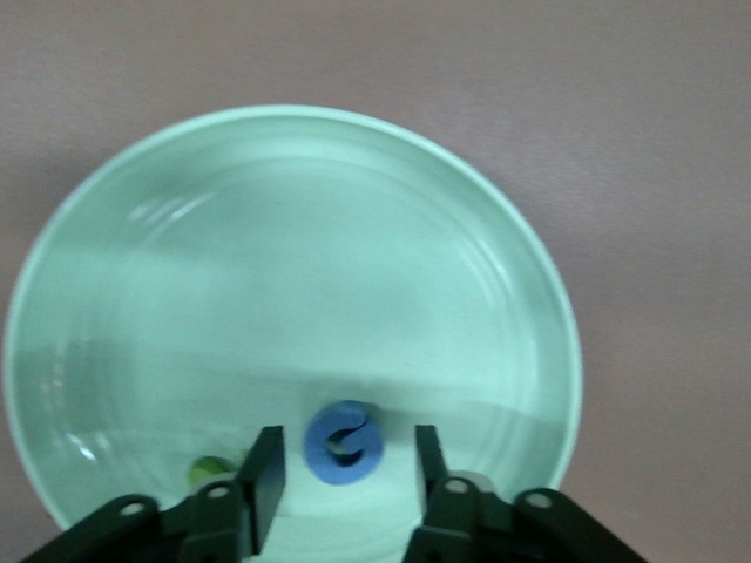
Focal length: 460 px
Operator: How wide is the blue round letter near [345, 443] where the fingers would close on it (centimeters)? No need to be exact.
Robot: 3
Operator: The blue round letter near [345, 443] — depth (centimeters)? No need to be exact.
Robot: 18
